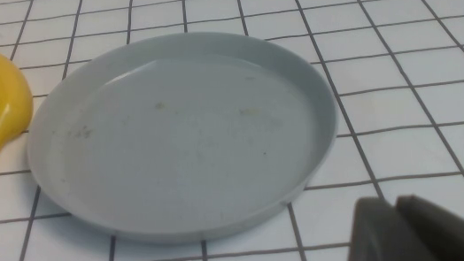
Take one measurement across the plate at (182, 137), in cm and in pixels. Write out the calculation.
Physical size: about 18.4 cm
Edges: (28, 159), (336, 116)
Apparent size = sqrt((336 - 28)^2 + (159 - 116)^2) = 311 px
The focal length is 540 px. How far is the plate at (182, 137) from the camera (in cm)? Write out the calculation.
Depth = focal length * physical size / apparent size = 540 * 18.4 / 311 = 31.9 cm
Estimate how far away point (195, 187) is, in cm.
30.9
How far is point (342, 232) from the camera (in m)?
0.277
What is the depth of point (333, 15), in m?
0.433
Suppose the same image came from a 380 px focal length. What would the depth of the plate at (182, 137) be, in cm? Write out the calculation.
Depth = focal length * physical size / apparent size = 380 * 18.4 / 311 = 22.5 cm
